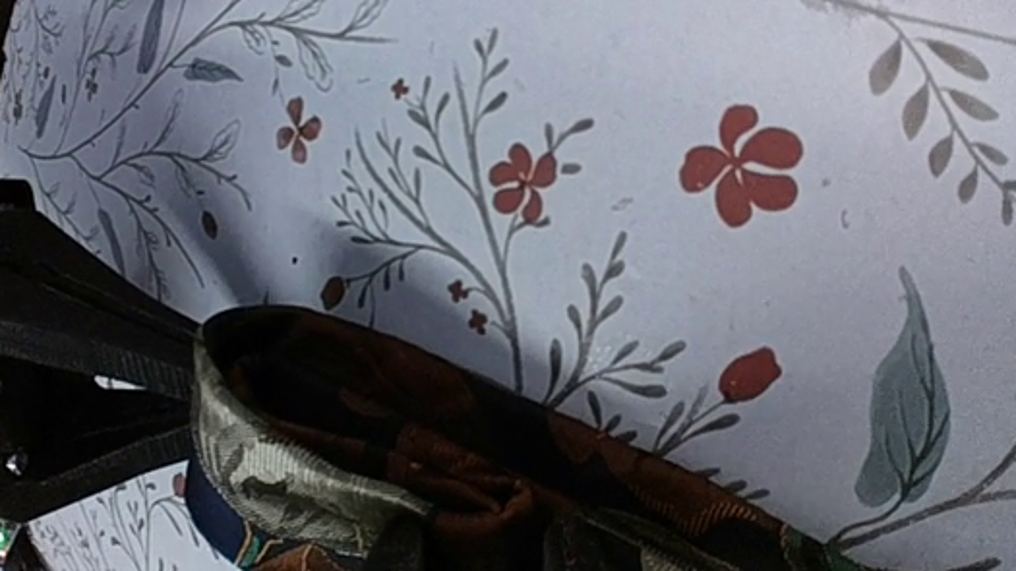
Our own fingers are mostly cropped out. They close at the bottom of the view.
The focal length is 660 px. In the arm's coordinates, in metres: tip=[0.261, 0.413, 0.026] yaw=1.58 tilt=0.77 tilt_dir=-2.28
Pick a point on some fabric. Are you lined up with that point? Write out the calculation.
Fabric: pixel (358, 457)
Spot straight below the gripper: (533, 513)
Gap right in the image ≈ -0.017 m
Gap up in the image ≈ 0.014 m
Image right, in the arm's axes = (cos(yaw), sin(yaw)) = (cos(1.58), sin(1.58)) = (-0.009, 1.000)
Image up, in the arm's axes = (-sin(yaw), cos(yaw)) = (-1.000, -0.009)
Move = gap right × image right + gap up × image up = -0.017 × (-0.009, 1.000) + 0.014 × (-1.000, -0.009) = (-0.014, -0.017) m
Goal = tip + move = (0.261, 0.413) + (-0.014, -0.017) = (0.247, 0.396) m
Length of the move = √((-0.014)² + (-0.017)²) = 0.022 m
Lined up (within 0.02 m)? 0.022 ≥ 0.02, so no
